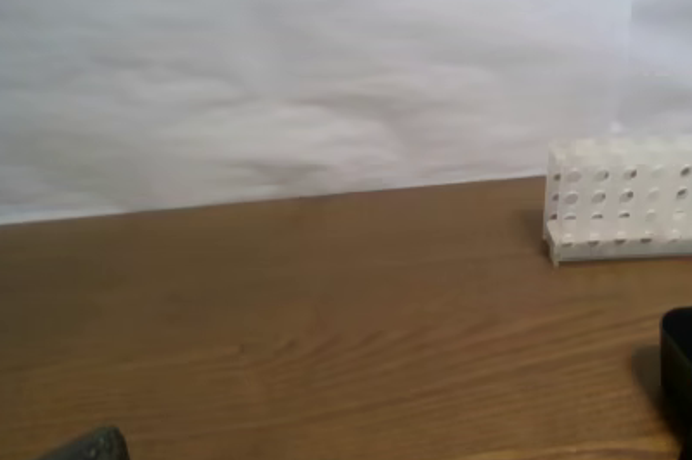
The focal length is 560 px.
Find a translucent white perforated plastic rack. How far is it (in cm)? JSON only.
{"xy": [670, 196], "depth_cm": 46.2}
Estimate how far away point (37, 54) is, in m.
0.543
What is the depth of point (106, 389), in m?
0.375
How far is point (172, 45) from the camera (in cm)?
54.9
